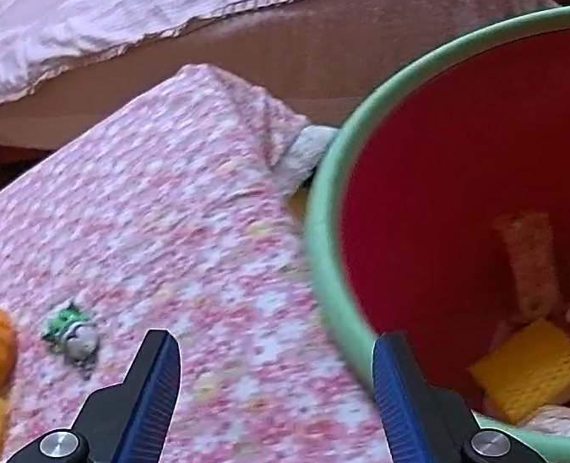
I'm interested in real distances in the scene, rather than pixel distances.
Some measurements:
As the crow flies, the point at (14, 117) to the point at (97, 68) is 55 cm.
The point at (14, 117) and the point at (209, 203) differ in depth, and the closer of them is the point at (209, 203).
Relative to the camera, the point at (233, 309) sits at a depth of 24 cm.
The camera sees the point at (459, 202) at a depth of 34 cm.
